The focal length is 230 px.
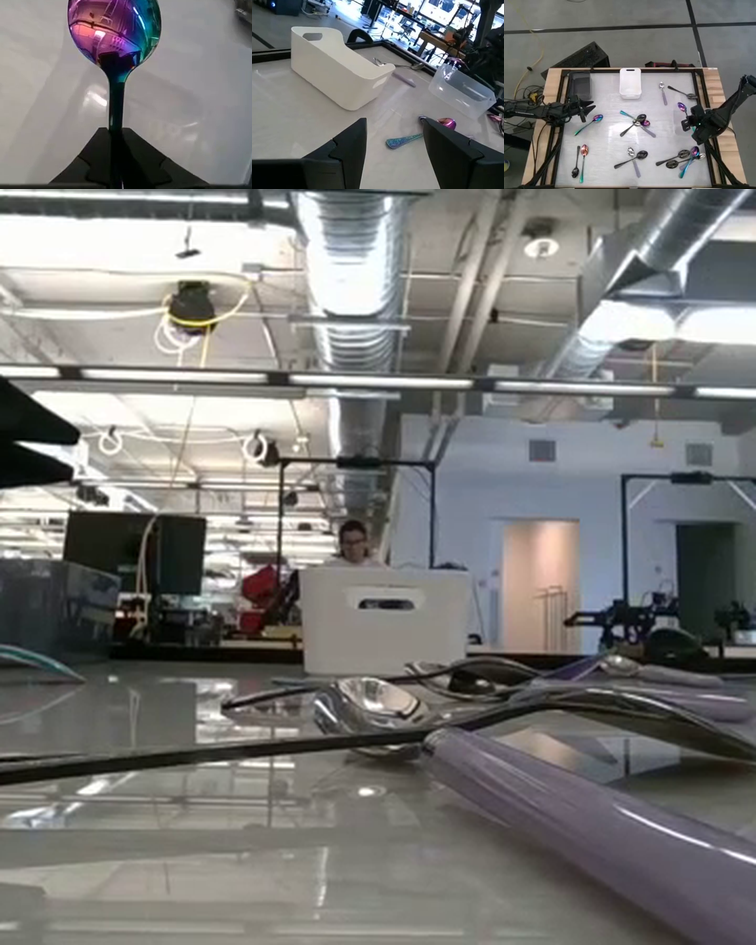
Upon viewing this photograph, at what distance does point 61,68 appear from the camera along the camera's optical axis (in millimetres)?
232

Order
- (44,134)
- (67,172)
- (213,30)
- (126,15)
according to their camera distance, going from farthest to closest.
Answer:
(213,30)
(44,134)
(126,15)
(67,172)

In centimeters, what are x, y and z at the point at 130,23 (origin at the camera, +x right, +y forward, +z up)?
(0.1, 9.1, 2.8)

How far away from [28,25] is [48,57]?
0.046 m

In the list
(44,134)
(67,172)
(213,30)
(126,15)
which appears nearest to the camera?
(67,172)

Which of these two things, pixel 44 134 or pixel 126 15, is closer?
pixel 126 15

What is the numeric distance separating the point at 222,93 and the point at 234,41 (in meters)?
0.057

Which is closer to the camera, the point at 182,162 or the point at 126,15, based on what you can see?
the point at 126,15

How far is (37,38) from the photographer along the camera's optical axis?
24.0cm

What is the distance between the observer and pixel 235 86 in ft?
0.772

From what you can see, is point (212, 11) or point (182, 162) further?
point (212, 11)

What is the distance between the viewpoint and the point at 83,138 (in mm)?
215

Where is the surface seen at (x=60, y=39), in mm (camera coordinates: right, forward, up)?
(-70, 240, 58)

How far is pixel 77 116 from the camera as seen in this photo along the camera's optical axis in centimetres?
22.0

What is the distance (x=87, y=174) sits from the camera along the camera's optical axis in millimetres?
62

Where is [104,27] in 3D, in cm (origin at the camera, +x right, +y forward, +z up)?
(-0.9, 9.0, 2.6)

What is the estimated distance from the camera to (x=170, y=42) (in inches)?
9.61

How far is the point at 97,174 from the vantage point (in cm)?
6.3

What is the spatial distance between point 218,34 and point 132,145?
20.3 cm

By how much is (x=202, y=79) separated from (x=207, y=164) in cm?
7.9

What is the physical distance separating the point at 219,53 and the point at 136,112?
0.102 m

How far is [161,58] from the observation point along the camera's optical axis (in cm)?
23.9

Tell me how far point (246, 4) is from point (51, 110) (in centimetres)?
21.9
